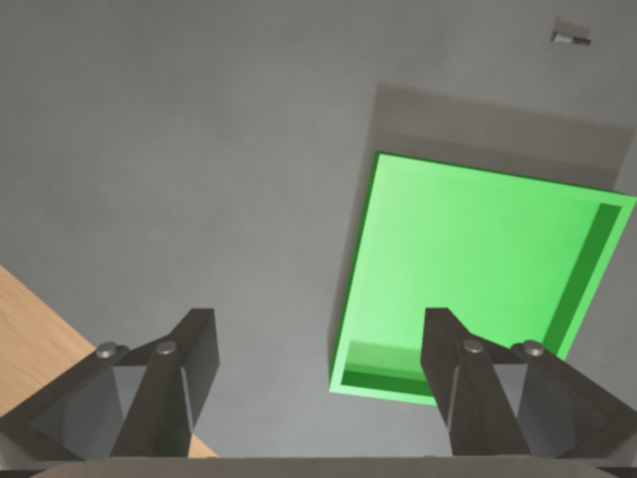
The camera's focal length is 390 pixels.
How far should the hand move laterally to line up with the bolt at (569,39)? right: 122 mm
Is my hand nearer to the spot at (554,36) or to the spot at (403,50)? the spot at (403,50)
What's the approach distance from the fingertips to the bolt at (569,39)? 102 mm
